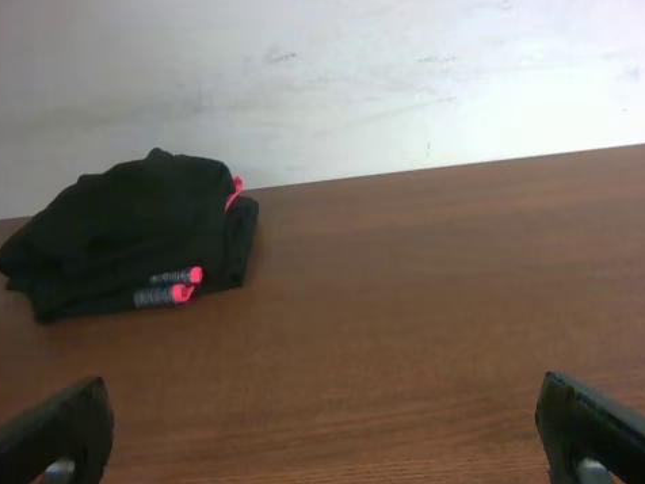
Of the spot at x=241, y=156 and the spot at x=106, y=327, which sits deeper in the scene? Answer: The spot at x=241, y=156.
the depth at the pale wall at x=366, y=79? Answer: 0.557 m.
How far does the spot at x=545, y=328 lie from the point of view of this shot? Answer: 0.334 m.
